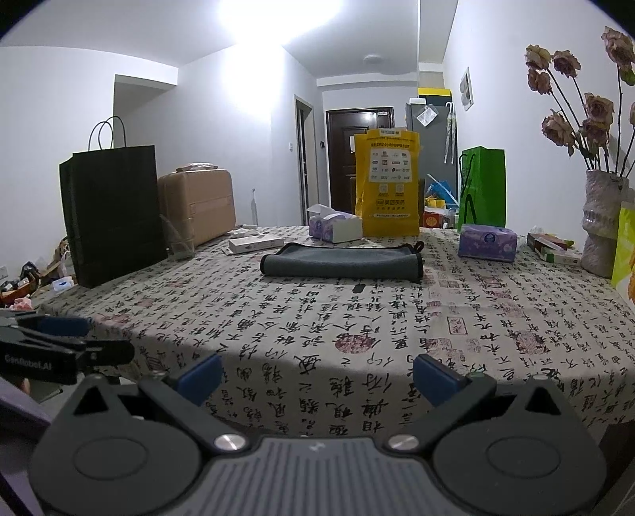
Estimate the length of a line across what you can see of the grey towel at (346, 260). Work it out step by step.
Actual span: about 28.5 cm
Edges: (261, 260), (422, 260)
Apparent span = 422 - 261 = 161 px
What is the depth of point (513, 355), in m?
0.255
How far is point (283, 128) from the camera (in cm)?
314.6
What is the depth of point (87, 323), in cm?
22.7
